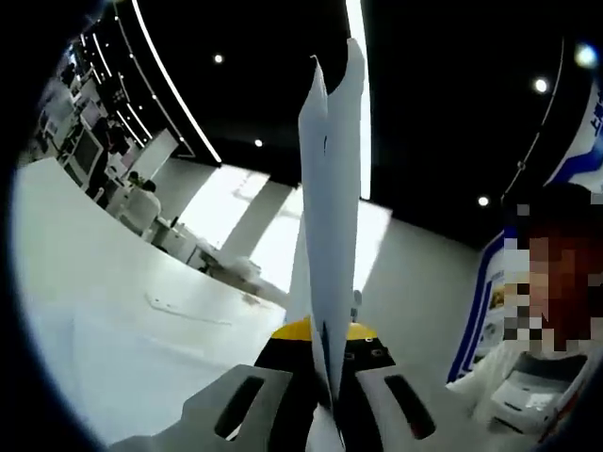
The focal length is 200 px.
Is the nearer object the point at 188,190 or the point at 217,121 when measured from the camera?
the point at 217,121

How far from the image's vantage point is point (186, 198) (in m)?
4.065

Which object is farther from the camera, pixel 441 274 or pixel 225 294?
pixel 441 274

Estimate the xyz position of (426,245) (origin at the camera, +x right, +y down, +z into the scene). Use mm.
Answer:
(1540, 268, 2589)

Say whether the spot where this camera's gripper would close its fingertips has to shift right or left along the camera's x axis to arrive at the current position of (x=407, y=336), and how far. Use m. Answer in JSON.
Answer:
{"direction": "right", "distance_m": 1.107}

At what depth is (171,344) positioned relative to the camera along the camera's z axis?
0.209m

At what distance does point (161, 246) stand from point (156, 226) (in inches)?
18.85

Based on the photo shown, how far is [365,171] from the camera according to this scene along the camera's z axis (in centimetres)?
230.7

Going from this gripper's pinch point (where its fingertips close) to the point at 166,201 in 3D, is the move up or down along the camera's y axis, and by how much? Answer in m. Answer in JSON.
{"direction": "up", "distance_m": 0.759}

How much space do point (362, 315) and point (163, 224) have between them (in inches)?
130.24

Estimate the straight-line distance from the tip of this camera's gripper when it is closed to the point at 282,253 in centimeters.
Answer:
293.1

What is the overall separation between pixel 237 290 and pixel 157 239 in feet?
7.774

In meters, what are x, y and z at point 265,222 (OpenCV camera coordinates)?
(-0.927, -0.070, 3.266)

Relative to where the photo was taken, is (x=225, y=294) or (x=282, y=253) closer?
(x=225, y=294)

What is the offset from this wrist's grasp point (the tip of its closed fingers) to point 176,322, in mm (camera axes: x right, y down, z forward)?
(-292, 146, 168)

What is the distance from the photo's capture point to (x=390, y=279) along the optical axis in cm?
248.1

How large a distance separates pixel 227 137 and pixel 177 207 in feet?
6.981

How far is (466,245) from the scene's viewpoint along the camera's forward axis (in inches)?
96.29

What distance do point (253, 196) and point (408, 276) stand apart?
3.033 m

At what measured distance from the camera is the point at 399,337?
6.846 ft

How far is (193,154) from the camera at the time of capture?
4.707 meters

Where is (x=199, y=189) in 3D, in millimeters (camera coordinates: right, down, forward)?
(-2931, -899, 4114)

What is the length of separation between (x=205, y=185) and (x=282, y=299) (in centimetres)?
333.3

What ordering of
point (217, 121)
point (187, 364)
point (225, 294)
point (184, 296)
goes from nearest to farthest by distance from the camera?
1. point (187, 364)
2. point (184, 296)
3. point (225, 294)
4. point (217, 121)

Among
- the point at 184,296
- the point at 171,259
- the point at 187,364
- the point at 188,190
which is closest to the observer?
the point at 187,364

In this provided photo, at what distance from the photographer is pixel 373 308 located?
2348 mm

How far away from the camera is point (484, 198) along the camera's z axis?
2.111 m
